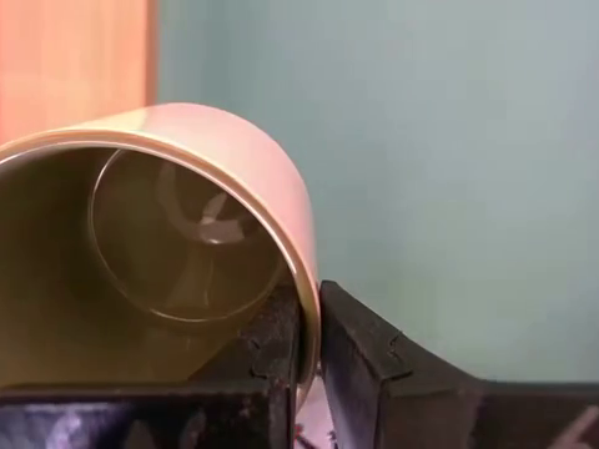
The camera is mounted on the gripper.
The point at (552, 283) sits 30.8 cm from the camera.
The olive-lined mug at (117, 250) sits 14.8 cm from the camera.
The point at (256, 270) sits 15.1 cm from the camera.
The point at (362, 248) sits 32.3 cm from the camera.
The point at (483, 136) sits 29.4 cm from the camera.
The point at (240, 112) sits 31.4 cm from the camera.
